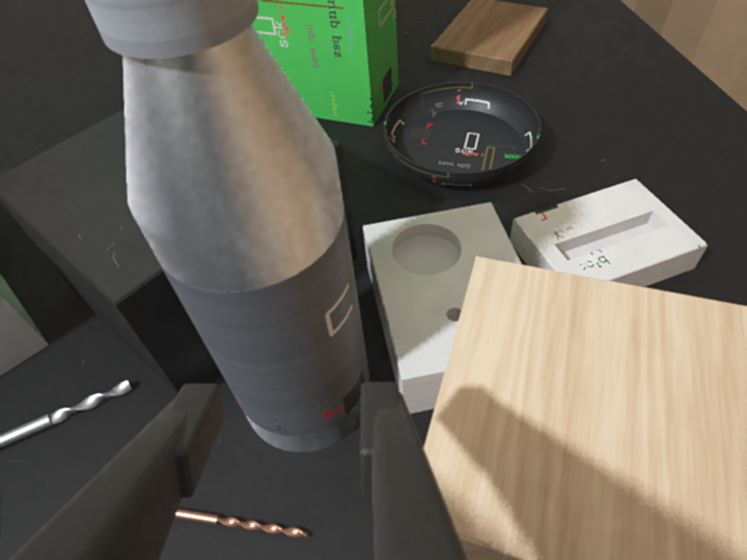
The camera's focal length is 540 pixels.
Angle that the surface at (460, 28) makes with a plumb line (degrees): 90°
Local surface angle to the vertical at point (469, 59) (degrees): 1°
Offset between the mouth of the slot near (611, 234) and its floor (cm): 0.8 cm
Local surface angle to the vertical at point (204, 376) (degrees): 0°
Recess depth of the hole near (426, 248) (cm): 0.7 cm
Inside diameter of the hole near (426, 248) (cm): 2.9 cm
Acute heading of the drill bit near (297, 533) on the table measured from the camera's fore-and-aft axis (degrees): 76°
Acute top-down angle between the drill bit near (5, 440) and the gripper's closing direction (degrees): 26°
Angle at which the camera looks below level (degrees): 50°
